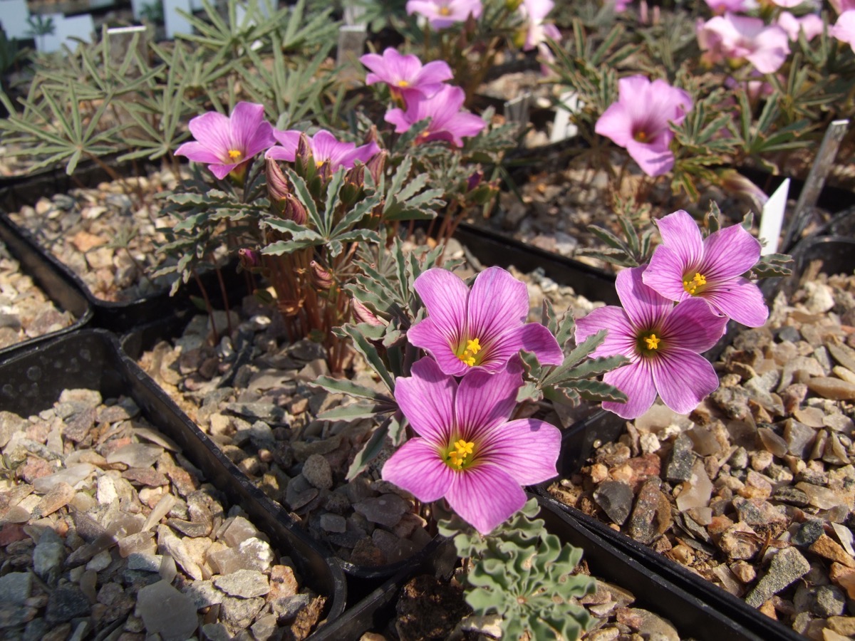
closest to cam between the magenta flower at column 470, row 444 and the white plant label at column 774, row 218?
The magenta flower.
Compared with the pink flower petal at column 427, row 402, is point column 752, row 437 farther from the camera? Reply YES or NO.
YES.
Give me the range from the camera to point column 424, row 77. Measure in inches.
9.6 in.
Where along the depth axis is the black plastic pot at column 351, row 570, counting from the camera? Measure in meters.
0.180 m.
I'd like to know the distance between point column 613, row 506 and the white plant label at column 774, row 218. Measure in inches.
3.5 in.
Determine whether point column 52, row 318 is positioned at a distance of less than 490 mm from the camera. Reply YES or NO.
YES.
